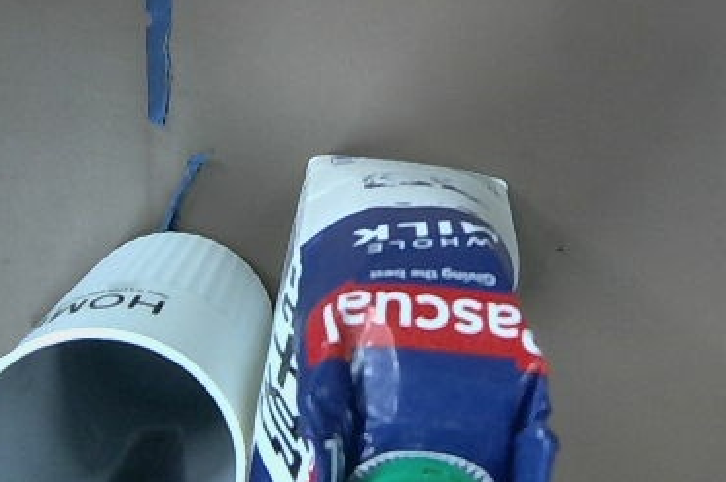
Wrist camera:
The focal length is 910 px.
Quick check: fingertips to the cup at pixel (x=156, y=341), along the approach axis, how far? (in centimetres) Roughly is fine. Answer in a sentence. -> Only counting the approach direction, the cup at pixel (x=156, y=341) is forward of the fingertip plane by 9 centimetres.
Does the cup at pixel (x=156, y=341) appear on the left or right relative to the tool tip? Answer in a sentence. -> To bring the tool in line with the cup at pixel (x=156, y=341), nudge it left.
